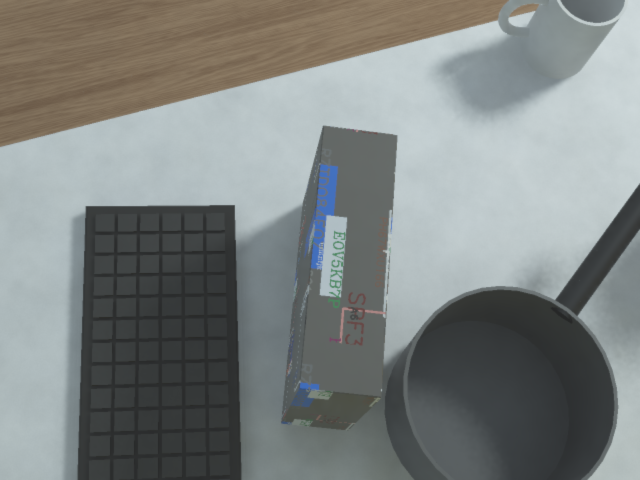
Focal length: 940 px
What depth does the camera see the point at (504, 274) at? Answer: 85.7cm
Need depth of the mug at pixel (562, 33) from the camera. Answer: 86.5cm
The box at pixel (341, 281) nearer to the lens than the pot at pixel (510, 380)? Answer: Yes
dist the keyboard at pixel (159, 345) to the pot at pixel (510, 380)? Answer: 30.5cm
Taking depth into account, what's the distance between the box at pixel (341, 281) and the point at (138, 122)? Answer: 30.4cm
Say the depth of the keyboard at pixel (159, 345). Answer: 78.6cm
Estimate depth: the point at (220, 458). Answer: 75.8cm
